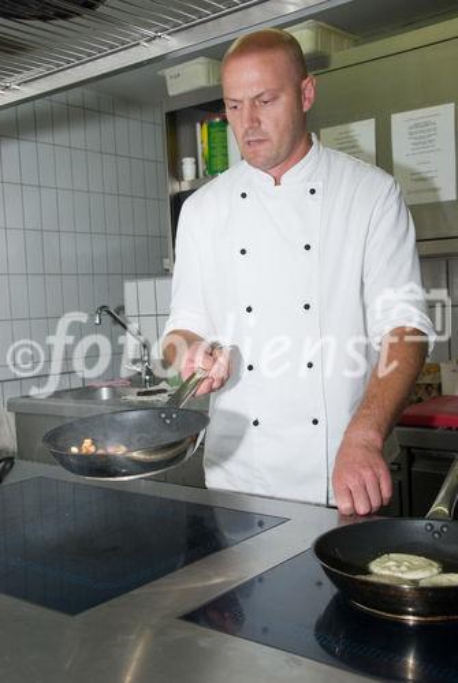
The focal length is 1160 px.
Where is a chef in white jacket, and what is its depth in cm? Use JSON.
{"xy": [294, 299], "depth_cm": 260.1}
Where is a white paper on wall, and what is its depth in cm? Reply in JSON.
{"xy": [353, 140], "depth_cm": 358.1}
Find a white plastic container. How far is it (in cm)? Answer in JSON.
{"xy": [320, 38], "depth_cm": 365.7}
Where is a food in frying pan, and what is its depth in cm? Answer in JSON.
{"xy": [405, 566], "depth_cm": 189.3}
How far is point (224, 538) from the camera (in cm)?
209.6
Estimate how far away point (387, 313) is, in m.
2.495
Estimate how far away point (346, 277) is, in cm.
257.6
